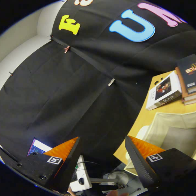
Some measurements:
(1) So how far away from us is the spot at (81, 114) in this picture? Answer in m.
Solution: approx. 0.888 meters
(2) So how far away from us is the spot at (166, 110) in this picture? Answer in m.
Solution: approx. 0.395 meters
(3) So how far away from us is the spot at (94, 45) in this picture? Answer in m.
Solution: approx. 0.802 meters
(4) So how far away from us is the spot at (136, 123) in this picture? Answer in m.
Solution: approx. 0.555 meters
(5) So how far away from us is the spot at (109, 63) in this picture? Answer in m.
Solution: approx. 0.933 meters
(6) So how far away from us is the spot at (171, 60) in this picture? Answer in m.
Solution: approx. 0.462 meters
